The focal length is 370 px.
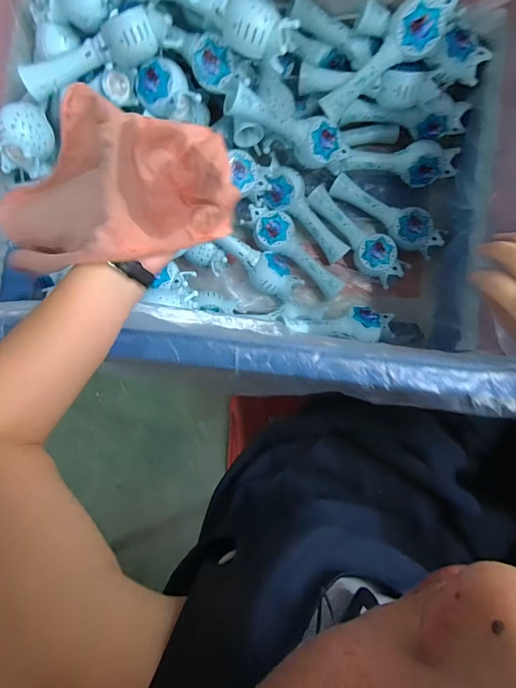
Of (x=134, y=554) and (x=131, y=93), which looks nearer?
(x=131, y=93)

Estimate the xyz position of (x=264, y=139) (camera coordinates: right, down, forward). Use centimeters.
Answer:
(1.1, -36.0, 65.7)

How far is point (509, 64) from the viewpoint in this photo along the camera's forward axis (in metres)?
0.570

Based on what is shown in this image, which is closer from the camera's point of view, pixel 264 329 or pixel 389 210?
pixel 264 329

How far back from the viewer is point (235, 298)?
27.83 inches

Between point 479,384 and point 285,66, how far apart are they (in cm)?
63.3

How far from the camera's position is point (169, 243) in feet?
1.080

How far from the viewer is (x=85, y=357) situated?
32.1 cm

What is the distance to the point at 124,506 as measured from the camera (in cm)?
110.8

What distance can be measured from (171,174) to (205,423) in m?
0.836

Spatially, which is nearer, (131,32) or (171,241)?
(171,241)

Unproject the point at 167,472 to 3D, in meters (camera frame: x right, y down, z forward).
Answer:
(-0.269, 0.385, 1.113)

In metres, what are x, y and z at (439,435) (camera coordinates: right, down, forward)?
(0.236, 0.119, 0.484)

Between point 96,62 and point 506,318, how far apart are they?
2.130 ft

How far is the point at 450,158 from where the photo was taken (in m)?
0.689

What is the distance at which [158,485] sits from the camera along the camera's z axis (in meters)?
1.113

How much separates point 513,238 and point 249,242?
49.6cm

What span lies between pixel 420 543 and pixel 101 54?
2.618 feet

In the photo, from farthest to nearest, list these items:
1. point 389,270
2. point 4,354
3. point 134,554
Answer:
1. point 134,554
2. point 389,270
3. point 4,354

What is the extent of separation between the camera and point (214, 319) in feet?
1.456

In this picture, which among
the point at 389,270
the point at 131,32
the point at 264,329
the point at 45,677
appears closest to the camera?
the point at 45,677

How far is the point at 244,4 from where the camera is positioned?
0.498 metres

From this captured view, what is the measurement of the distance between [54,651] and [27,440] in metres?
0.183
